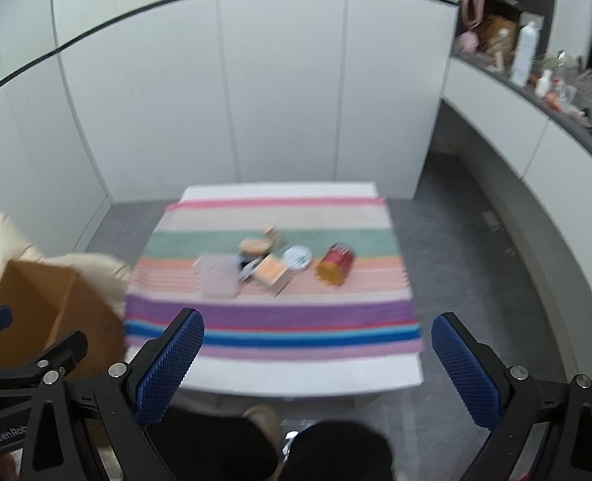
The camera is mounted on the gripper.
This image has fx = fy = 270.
**Question:** Which object lies further away from the lens, the surface at 424,218 or the surface at 485,273?
**Answer:** the surface at 424,218

**Question:** Tell me the distance from the camera to the surface at 215,93. A rough figure will do.
**Answer:** about 995 mm

**Question:** Who is nearer to the camera, the surface at 508,286 or the surface at 352,266?
**Answer:** the surface at 352,266

**Question:** I want to know how far the surface at 497,327 is from the camera. A rough figure will do.
**Answer:** about 865 mm

